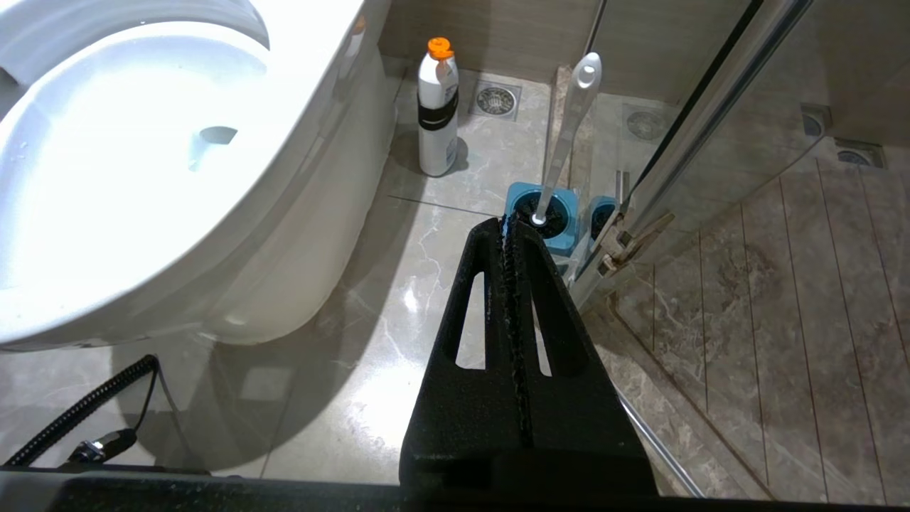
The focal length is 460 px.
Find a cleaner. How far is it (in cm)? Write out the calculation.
Pixel: (437, 107)
Edges: (417, 107), (457, 107)
Size in the image = 457 − 417 = 40 px
Real size ≈ 6.2 cm
Distance = focal length × real size / size in the image = 460 × 6.2 / 40 = 71.3 cm
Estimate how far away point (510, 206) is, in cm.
64.4
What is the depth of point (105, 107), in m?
0.533
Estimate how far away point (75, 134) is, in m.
0.510
